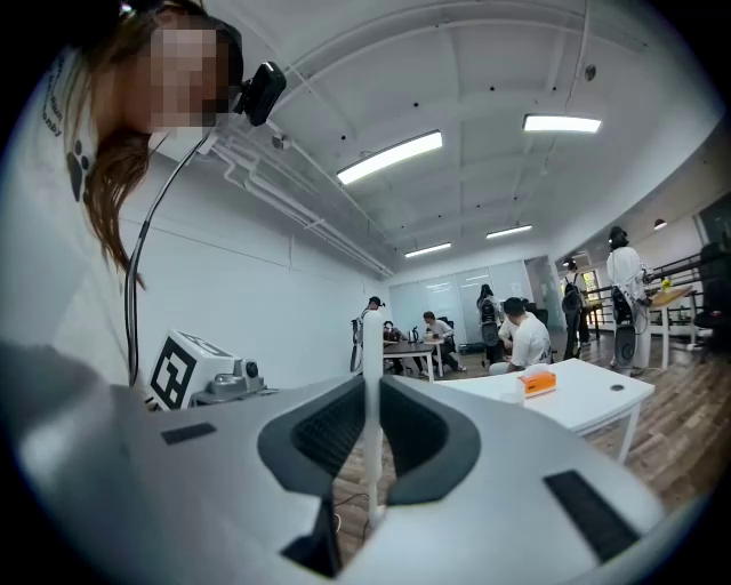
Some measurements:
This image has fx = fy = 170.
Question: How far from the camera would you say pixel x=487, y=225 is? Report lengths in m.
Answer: 4.553 metres

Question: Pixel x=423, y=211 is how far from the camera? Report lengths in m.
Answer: 4.032 metres

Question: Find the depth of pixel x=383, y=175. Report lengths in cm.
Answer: 287.8 centimetres

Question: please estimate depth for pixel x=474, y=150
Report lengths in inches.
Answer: 89.0 inches

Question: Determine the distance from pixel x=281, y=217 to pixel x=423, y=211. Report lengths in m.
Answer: 3.283 metres

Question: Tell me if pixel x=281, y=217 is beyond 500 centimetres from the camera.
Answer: no

